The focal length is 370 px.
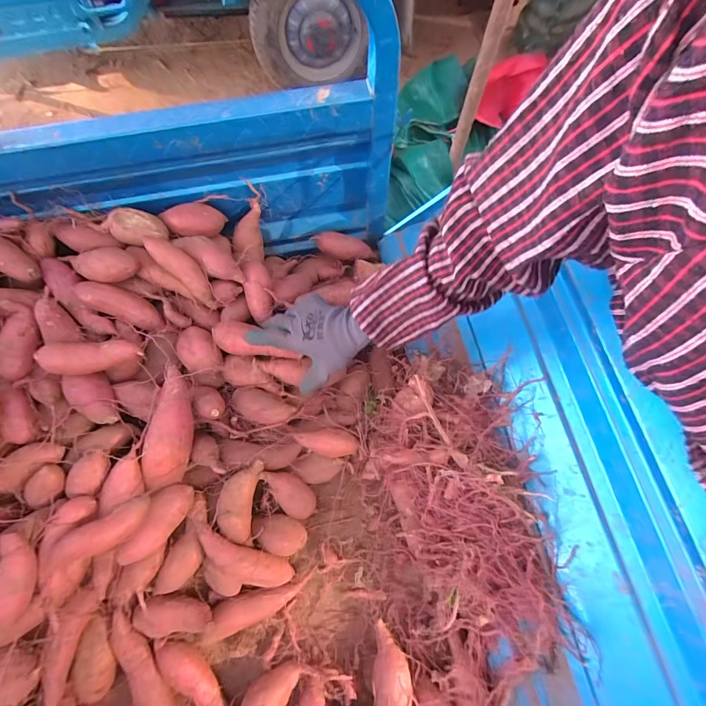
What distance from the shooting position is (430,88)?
1.551 metres

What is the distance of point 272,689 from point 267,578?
122mm

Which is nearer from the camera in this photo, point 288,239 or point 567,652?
point 567,652

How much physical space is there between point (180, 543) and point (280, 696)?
0.733ft

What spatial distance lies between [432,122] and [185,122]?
140.9 cm

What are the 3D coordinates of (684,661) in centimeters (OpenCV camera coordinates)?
(32.5, 30.3, 36.1)

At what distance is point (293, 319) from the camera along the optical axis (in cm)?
50.0

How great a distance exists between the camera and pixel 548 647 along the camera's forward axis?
0.435m

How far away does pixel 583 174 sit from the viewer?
0.200m

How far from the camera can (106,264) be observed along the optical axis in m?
0.480

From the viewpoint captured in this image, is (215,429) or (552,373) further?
(215,429)

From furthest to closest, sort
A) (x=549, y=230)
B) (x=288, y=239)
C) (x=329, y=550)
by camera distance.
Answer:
(x=288, y=239), (x=329, y=550), (x=549, y=230)

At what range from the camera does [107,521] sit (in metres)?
0.430

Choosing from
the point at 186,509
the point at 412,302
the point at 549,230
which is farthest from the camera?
the point at 186,509

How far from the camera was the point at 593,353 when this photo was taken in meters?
0.440

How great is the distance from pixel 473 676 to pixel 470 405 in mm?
330

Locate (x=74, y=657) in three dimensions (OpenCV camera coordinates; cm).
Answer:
(-33.9, 37.0, 44.7)

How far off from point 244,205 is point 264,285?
13.9 cm

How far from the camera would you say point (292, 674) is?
468 millimetres

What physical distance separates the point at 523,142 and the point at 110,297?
514 mm

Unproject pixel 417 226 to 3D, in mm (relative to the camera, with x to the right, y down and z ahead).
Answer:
(114, -223, 651)

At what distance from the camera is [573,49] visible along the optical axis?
18.8 cm

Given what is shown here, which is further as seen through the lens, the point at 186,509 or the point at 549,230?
the point at 186,509
